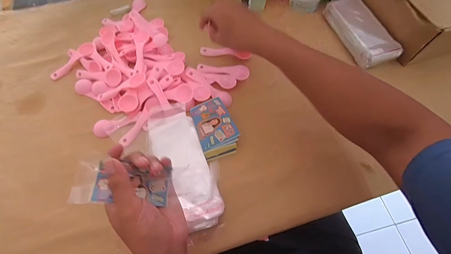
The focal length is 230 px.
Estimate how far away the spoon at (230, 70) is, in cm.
48.3
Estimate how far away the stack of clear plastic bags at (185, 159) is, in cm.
39.2
